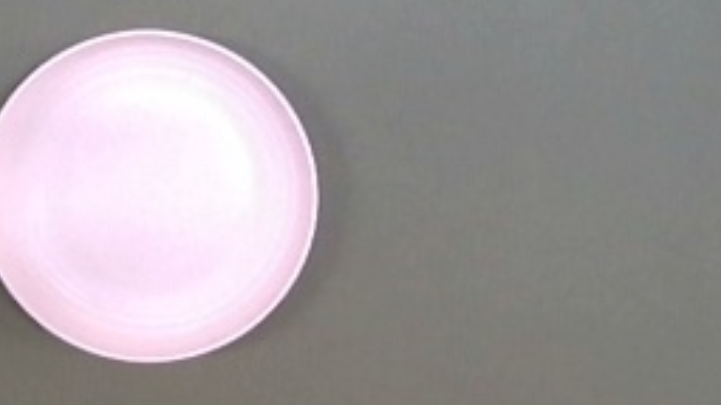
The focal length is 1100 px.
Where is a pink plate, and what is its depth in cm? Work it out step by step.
Pixel: (145, 168)
Endpoints: (147, 32), (147, 361)
Size in the image = 361 - 32 = 329 px
True size: about 19.5 cm
Depth = focal length * true size / size in the image = 1100 * 19.5 / 329 = 65.2 cm
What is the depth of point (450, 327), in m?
0.67
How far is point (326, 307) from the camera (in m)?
0.67
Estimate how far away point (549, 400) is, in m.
0.68
